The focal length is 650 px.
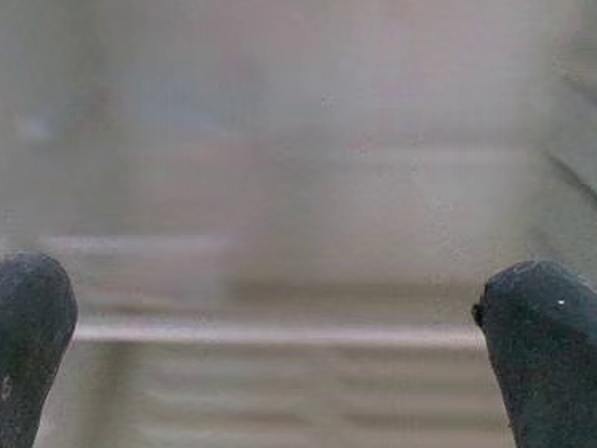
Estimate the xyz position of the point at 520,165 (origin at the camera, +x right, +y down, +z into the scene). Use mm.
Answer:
(170, -45, 526)

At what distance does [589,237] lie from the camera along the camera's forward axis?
0.487m

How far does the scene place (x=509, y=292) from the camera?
0.310 ft

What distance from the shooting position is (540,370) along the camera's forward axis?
86mm

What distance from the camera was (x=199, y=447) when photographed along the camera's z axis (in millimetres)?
428

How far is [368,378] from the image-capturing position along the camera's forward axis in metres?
0.483

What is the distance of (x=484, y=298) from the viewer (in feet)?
0.334

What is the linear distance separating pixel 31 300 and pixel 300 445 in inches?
14.89

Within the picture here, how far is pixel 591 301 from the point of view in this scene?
85 mm

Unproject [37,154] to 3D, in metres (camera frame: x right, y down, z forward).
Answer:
(-0.138, -0.037, 0.327)

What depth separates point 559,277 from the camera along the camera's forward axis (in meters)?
0.092

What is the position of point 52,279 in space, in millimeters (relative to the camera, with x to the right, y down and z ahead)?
(-36, 8, 91)

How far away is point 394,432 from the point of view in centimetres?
44.2
